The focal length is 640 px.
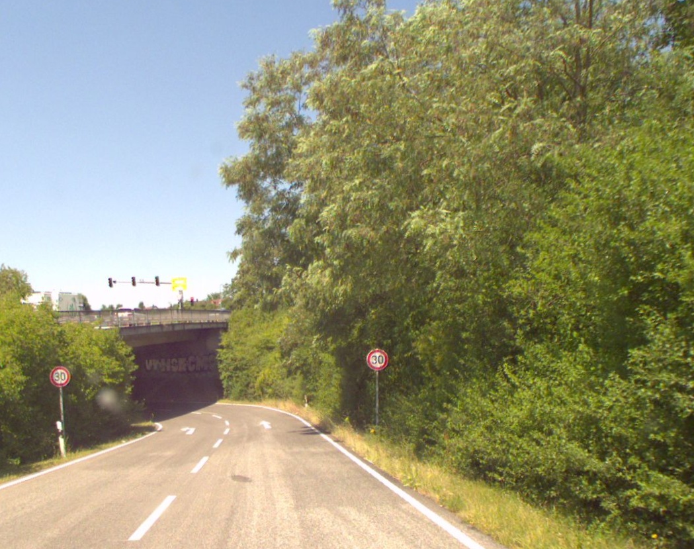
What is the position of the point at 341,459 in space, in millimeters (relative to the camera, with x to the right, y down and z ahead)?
(-168, 3874, 13488)

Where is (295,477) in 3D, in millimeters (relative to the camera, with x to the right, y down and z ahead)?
(-932, 3483, 10910)

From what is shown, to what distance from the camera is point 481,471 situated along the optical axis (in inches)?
402

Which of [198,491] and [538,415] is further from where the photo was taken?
[198,491]

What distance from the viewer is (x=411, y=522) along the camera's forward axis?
7115 mm

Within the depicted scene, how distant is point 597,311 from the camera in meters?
7.43

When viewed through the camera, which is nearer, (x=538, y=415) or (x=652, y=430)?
(x=652, y=430)

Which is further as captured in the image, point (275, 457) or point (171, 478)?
point (275, 457)

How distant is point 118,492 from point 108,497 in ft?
1.67

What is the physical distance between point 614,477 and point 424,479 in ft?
12.2

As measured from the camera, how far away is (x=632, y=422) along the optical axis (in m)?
6.35

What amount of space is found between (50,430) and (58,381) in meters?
1.74

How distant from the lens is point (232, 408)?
138 ft

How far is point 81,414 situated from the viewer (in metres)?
20.9

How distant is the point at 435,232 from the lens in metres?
9.51

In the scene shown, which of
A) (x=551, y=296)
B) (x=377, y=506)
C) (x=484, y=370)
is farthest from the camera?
(x=484, y=370)

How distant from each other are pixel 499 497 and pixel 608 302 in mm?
3033

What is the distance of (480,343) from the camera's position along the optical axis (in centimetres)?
1139

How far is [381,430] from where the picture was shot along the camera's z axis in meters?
17.0

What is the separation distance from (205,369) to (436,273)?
49083 mm

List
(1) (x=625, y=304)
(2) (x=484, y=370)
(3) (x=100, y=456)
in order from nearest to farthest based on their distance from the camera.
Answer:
(1) (x=625, y=304), (2) (x=484, y=370), (3) (x=100, y=456)

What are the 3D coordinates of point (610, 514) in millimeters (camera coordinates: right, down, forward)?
(2469, 2310, 6563)

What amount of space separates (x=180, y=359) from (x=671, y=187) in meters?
57.0
